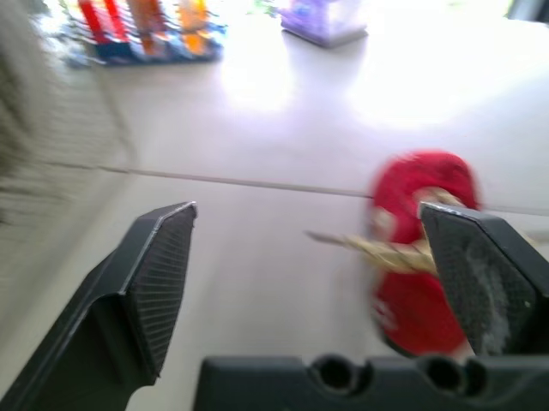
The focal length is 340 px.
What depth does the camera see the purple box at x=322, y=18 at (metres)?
0.452

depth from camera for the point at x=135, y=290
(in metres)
0.063

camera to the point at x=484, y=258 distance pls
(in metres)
0.071

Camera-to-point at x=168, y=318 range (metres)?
0.078

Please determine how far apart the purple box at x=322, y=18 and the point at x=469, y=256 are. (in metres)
0.461

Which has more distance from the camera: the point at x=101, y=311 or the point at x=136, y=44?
point at x=136, y=44

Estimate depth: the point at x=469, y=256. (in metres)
0.077

